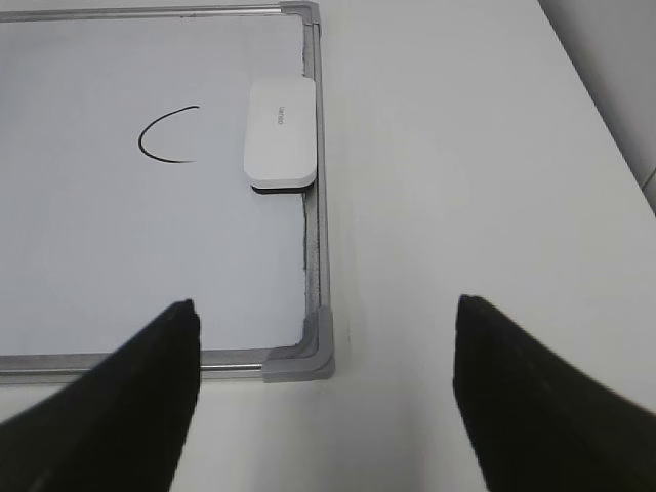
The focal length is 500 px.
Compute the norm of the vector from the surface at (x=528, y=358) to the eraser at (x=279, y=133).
around 0.370 m
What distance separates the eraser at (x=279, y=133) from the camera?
around 0.437 m
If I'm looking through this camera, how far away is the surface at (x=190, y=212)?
around 0.415 m
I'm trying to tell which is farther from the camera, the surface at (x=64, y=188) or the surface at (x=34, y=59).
the surface at (x=34, y=59)
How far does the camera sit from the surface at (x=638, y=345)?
around 0.349 m
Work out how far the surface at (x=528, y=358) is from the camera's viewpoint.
around 0.090 m
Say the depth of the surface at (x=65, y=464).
around 0.061 m
